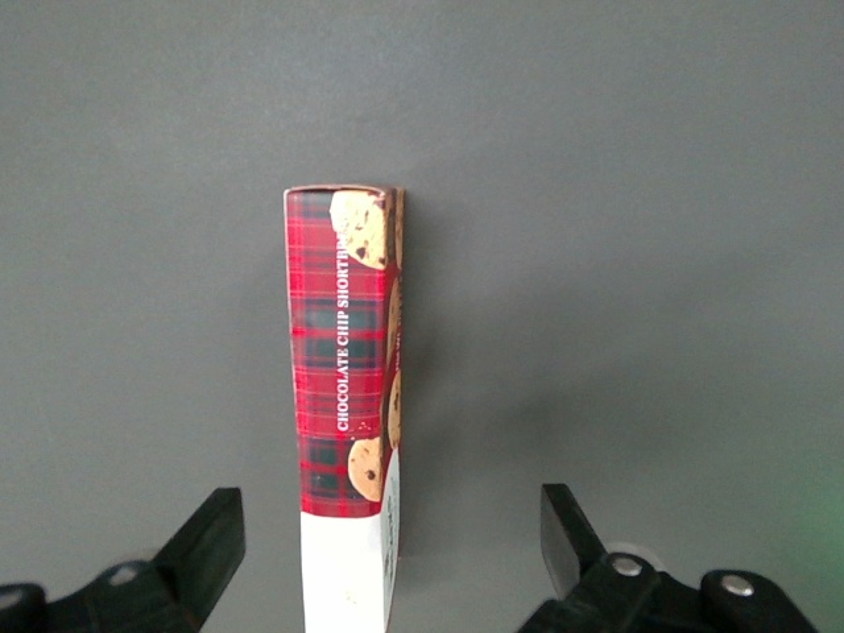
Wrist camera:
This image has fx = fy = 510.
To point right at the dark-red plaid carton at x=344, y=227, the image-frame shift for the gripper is up.
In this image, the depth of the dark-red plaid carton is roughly 0.197 m.
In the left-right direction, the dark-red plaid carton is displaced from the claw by 0.019 m to the left.
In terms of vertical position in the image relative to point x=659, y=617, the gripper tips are further up.
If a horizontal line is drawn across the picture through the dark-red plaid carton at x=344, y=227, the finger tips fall below it.
